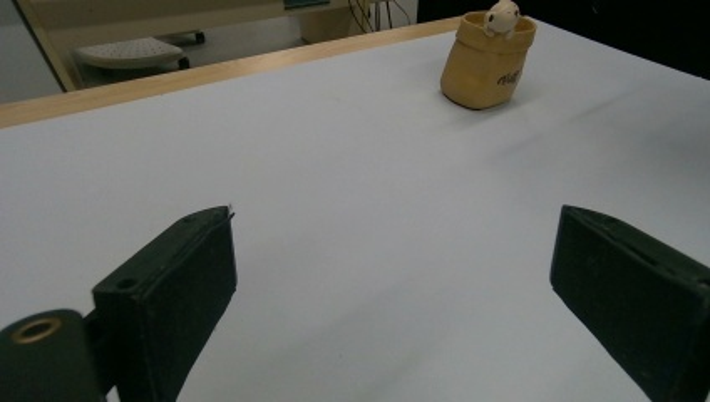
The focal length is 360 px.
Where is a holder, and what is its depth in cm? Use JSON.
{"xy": [486, 64], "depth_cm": 34.6}
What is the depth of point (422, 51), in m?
0.49
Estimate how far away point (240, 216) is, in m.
0.25
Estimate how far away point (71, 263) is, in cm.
21.8
